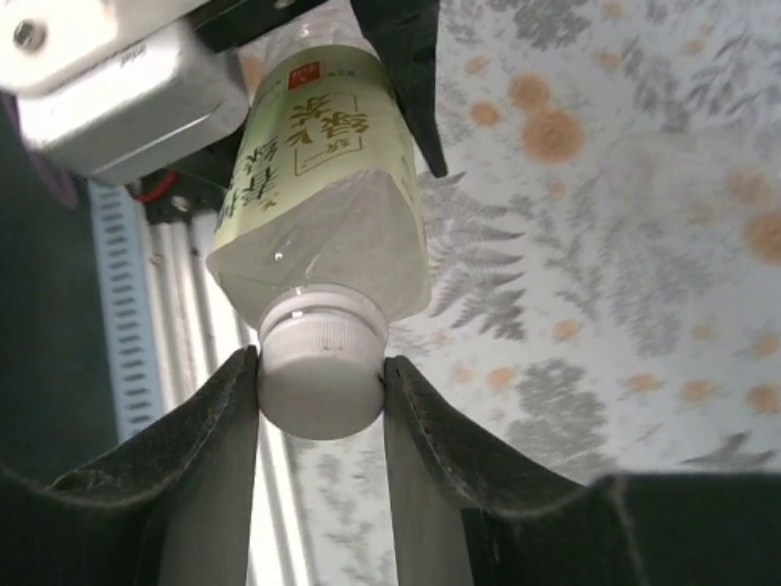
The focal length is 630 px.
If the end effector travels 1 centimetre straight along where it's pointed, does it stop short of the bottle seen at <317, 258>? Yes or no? yes
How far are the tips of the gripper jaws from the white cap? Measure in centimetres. 1.1 centimetres
